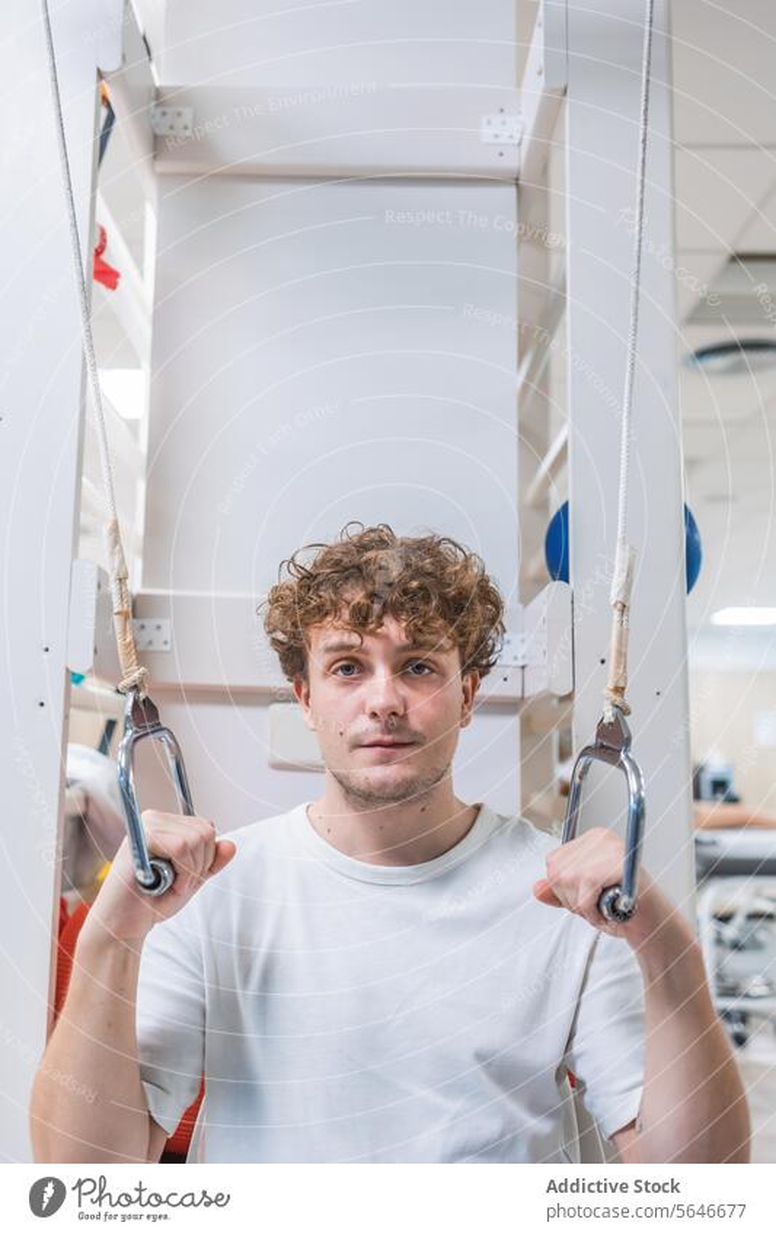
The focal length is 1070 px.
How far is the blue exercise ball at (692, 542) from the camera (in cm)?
84.5
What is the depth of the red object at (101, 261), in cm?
92.2
